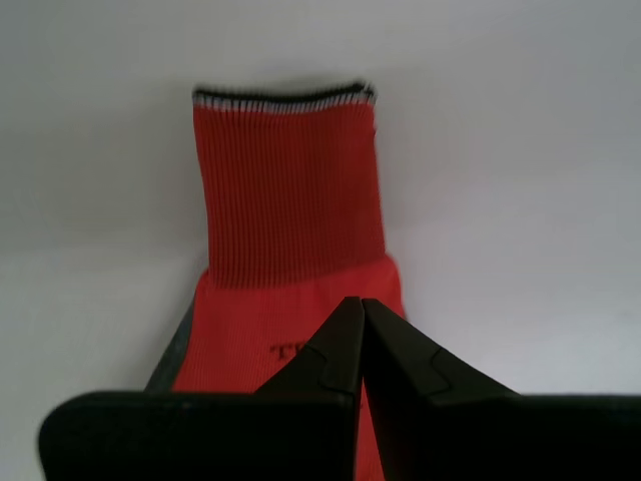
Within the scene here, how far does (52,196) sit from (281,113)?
4.36 inches

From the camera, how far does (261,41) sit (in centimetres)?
17.8

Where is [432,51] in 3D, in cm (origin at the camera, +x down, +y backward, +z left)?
(-9.2, -18.6, -5.1)

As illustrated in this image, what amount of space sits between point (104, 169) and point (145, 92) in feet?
0.130

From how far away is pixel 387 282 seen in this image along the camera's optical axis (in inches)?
6.83

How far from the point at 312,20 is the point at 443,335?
0.165m

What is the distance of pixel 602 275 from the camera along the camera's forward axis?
20.2cm

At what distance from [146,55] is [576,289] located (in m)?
0.240

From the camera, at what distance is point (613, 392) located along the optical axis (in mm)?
214

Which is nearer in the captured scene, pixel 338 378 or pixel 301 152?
pixel 338 378

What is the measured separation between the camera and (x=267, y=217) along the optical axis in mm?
160

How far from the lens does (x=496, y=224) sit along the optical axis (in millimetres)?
196

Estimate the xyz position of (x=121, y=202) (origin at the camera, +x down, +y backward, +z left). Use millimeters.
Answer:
(-18, -176, 94)

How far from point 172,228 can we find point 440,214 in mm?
128

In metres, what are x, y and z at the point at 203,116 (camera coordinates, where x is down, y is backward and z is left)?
(-0.048, -0.147, 0.047)

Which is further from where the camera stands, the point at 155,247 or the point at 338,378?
the point at 155,247

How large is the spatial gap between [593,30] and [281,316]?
8.13 inches

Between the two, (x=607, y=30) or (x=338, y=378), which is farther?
(x=607, y=30)

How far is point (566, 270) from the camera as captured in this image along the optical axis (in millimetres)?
200

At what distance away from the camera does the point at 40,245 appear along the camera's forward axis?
0.566ft

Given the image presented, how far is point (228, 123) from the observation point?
5.87 inches
